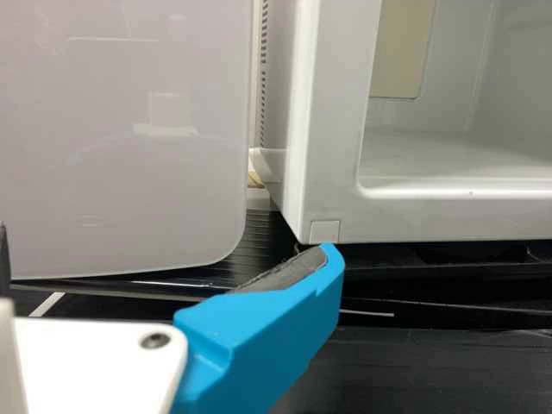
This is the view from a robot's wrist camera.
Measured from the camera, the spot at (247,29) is 22 cm away.
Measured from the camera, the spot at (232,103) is 23 cm away.
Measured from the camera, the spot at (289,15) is 24 cm away.
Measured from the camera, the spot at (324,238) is 25 cm away.
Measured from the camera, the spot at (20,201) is 25 cm away.
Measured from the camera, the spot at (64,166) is 24 cm away.
